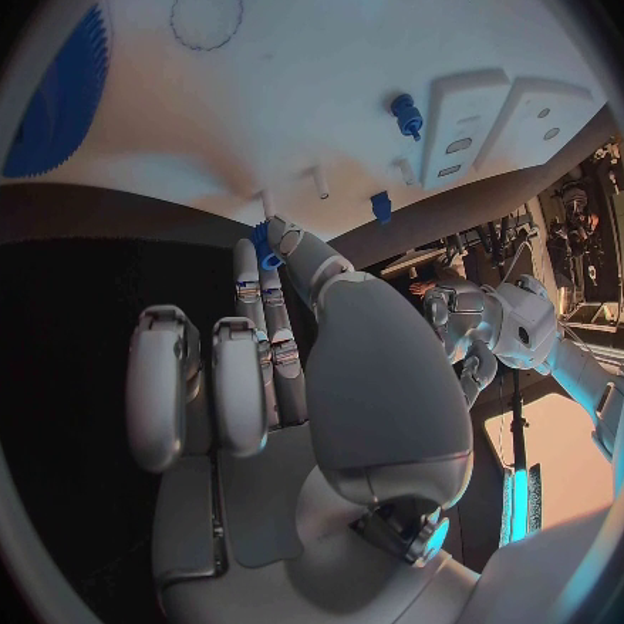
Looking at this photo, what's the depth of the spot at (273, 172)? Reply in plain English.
The spot at (273, 172) sits 113 mm from the camera.

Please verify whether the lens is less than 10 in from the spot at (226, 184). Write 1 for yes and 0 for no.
1

